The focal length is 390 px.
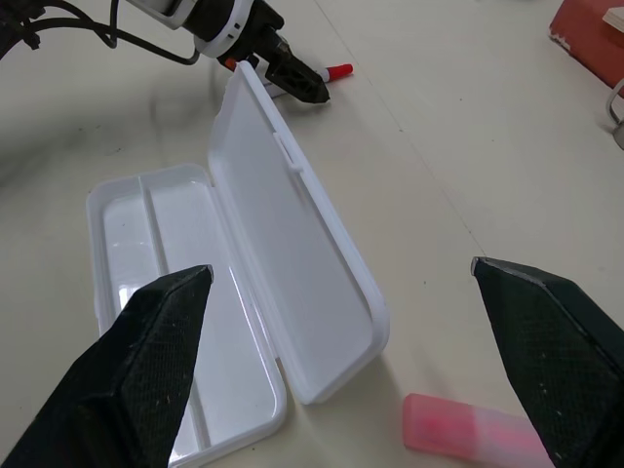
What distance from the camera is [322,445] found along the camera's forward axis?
7.91 inches

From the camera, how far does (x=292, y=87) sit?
34.5 centimetres

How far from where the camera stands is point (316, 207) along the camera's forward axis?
6.75 inches

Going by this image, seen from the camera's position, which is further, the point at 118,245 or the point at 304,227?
the point at 118,245

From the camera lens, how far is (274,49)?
321mm

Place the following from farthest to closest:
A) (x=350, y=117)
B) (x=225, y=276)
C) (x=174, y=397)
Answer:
(x=350, y=117), (x=225, y=276), (x=174, y=397)

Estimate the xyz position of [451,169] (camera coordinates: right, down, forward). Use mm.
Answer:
(128, -58, 340)

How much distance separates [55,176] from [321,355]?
0.799 ft

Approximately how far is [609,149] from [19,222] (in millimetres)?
516

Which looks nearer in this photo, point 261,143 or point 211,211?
point 261,143

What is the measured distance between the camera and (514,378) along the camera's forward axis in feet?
0.271

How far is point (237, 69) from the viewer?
230 millimetres

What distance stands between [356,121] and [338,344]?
0.826 ft

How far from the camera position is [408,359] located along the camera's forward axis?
0.234m

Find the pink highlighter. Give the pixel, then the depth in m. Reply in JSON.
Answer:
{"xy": [469, 432], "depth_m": 0.199}

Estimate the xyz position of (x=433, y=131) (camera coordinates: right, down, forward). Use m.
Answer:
(0.121, -0.099, 0.368)

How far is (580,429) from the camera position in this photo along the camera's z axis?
6.3cm

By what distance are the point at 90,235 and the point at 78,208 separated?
3.0cm
